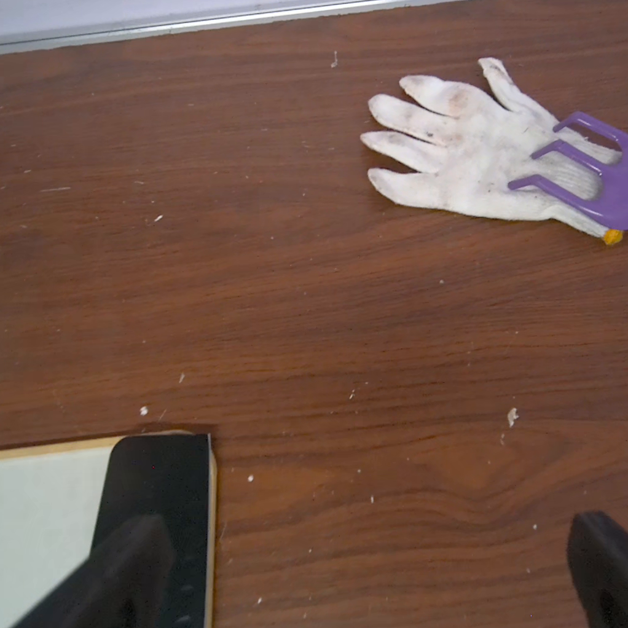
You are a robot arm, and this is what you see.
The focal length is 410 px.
(1) How far do the fingertips need to slide left or right to match up with the white glove in millimetres? Roughly is fine.
Solution: Right 92 mm
(2) Distance of the white glove from the lens in millimetres? Roughly is fine.
Solution: 334 mm
